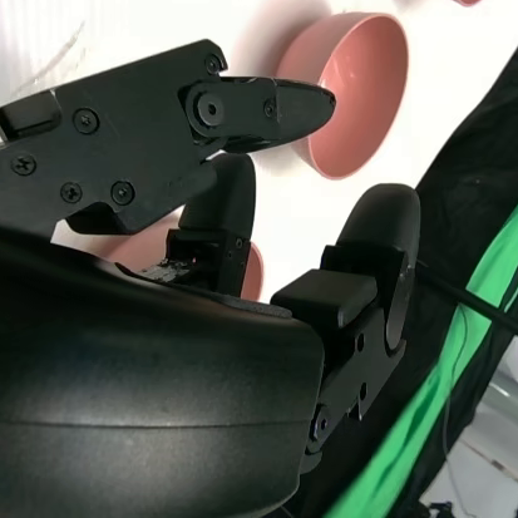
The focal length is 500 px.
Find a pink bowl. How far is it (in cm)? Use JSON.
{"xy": [354, 53], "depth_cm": 37.1}
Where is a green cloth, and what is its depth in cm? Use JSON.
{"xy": [374, 492], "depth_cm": 81.6}
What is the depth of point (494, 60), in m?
0.689
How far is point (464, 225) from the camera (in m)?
0.889
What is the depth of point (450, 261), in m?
0.883
